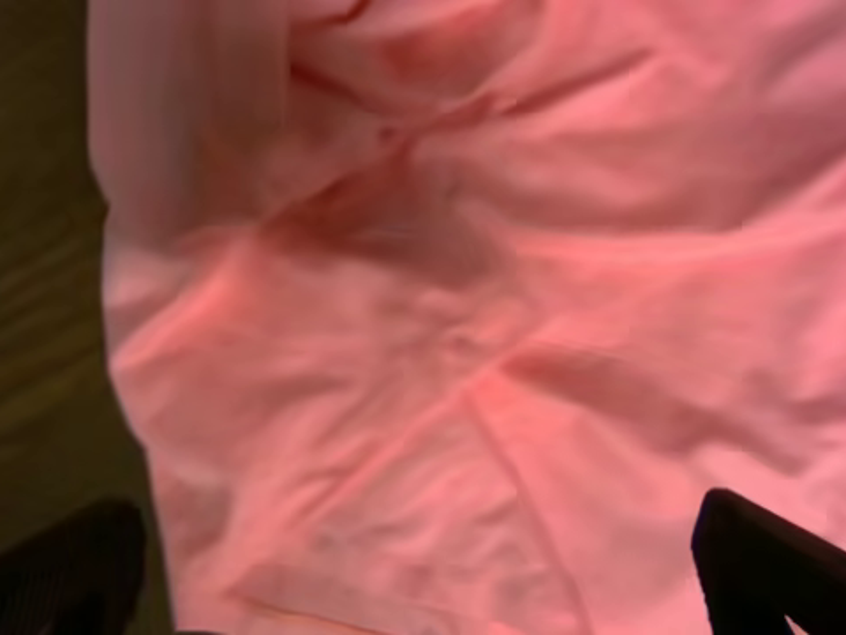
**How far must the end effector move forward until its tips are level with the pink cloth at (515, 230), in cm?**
Projected onto the approach axis, the distance from the fingertips to the pink cloth at (515, 230) comes to 15.7 centimeters.

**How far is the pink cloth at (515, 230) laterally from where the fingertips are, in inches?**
Taken left-right from the claw, the pink cloth at (515, 230) is located 1.7 inches right.

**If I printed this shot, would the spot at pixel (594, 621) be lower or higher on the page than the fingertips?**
In the shot, the spot at pixel (594, 621) appears lower than the fingertips.

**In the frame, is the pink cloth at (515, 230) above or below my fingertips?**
The pink cloth at (515, 230) appears above the fingertips in the frame.

